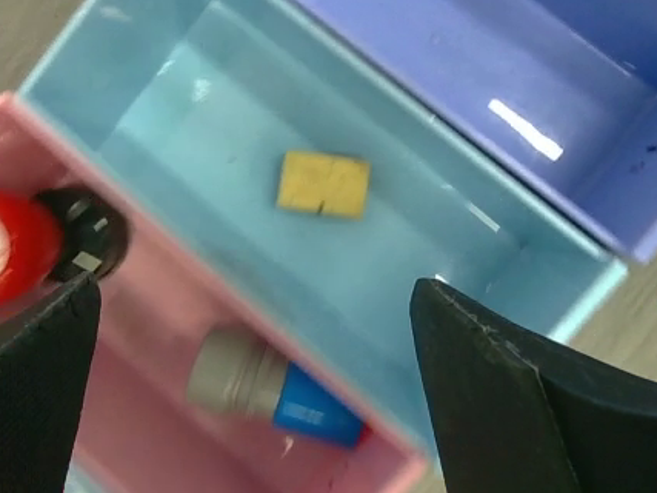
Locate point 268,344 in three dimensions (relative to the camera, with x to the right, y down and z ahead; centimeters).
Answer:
(-2.2, 3.6, 22.4)

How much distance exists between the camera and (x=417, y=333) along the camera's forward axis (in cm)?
15.2

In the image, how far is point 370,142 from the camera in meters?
0.23

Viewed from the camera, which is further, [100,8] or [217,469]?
[217,469]

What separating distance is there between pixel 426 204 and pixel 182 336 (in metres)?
0.11

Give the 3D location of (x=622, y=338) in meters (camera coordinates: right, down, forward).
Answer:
(0.110, 0.034, 0.239)

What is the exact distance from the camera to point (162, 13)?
209 mm

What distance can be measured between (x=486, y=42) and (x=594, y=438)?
18.7 cm

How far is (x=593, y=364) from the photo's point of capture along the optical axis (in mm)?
97

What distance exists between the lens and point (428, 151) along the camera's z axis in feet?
0.74

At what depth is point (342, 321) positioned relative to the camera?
0.24 m

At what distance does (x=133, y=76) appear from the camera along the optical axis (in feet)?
0.73

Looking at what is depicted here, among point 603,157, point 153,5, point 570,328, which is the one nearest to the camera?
point 570,328

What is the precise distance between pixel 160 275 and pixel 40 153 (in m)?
0.07

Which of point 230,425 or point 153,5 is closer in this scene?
point 153,5

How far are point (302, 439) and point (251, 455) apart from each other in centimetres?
2.2

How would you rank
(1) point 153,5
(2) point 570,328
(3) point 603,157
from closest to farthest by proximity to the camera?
(2) point 570,328
(1) point 153,5
(3) point 603,157

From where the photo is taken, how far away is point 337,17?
23.4 cm

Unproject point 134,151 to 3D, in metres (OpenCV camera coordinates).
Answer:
(-0.079, -0.039, 0.239)

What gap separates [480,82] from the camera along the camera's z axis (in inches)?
9.15

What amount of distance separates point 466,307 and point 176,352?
6.10 inches

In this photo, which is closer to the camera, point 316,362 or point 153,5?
point 316,362

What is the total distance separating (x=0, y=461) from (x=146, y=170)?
0.16 metres
